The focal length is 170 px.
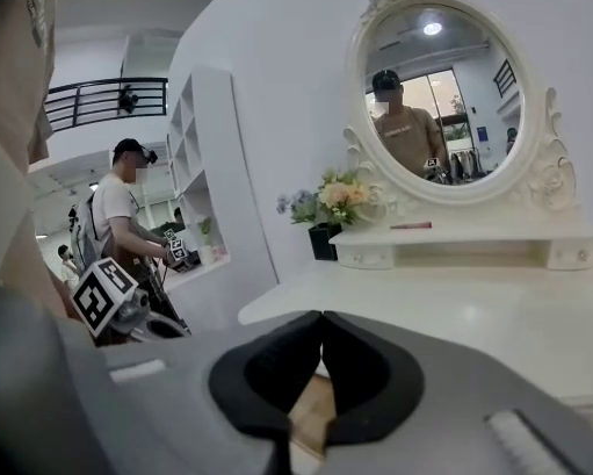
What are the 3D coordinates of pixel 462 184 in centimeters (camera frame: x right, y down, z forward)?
(43.2, -13.5, 32.5)

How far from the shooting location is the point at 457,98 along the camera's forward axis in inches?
10.33

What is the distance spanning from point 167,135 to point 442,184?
6.618 feet

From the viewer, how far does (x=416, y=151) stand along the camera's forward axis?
1.276ft

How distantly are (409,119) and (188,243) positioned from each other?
2.338 meters

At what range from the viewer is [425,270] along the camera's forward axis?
0.369 metres

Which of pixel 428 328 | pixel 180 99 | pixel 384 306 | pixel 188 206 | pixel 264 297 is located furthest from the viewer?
pixel 188 206

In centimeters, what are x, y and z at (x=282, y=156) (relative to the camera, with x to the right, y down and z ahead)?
(-7.0, -36.9, 75.4)

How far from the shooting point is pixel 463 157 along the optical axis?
0.311 m

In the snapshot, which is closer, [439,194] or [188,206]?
[439,194]

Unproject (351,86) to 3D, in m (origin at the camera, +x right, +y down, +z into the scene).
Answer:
(0.155, -0.468, 0.413)

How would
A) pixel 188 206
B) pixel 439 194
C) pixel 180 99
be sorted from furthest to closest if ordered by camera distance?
pixel 188 206 → pixel 180 99 → pixel 439 194

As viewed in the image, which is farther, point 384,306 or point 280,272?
point 280,272

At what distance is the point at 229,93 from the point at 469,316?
1431mm

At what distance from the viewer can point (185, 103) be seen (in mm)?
930

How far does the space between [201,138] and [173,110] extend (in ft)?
2.466

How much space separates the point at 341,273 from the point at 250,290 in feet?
2.356

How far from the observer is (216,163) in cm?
88.5

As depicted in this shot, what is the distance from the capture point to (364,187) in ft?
1.455

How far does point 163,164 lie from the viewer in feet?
10.325

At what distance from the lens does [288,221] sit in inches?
34.48

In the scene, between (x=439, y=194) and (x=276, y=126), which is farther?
(x=276, y=126)

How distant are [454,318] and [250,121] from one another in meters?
1.139
